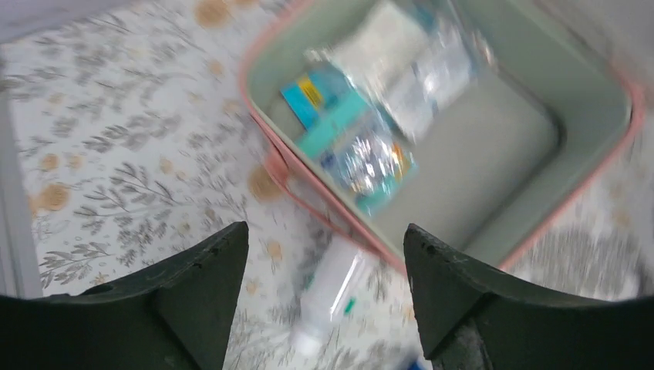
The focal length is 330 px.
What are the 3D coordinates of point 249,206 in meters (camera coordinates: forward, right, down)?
(0.332, -0.079, 0.018)

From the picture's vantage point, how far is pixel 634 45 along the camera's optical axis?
0.838 ft

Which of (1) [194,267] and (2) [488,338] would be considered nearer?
(2) [488,338]

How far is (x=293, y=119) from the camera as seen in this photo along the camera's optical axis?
0.340 metres

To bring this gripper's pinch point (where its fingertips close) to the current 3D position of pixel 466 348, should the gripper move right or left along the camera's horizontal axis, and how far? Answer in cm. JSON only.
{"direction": "right", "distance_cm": 3.6}

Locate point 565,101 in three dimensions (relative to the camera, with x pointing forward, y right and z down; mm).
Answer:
(299, 216, -79)

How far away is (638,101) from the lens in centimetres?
24.5

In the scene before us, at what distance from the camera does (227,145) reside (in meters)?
0.343

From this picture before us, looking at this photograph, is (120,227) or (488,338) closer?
(488,338)

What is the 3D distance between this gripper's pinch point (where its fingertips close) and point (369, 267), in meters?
0.155

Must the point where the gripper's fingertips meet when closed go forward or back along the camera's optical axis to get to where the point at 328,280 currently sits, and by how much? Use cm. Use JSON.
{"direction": "forward", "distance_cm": 13.6}

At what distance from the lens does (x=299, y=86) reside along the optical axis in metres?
0.331

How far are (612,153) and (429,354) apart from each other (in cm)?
24.4

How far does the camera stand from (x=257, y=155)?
13.40 inches

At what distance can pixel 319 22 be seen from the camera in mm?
305

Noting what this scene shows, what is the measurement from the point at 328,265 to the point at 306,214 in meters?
0.060

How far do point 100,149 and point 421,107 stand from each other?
0.333 m

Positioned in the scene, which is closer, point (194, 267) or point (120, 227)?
point (194, 267)

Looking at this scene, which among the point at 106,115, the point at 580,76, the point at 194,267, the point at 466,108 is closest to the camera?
the point at 194,267

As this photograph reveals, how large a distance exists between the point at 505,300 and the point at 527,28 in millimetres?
293

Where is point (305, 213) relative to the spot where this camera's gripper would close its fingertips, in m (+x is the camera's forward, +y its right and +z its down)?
(0.179, -0.020, 0.006)

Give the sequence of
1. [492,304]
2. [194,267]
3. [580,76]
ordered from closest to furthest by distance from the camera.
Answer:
1. [492,304]
2. [194,267]
3. [580,76]

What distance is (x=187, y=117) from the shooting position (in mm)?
350

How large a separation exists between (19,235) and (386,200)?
37.3 centimetres

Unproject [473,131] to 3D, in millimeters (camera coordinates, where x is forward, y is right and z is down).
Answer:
(327, 143, -57)

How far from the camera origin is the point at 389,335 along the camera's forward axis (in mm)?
307

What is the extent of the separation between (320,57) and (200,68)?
133mm
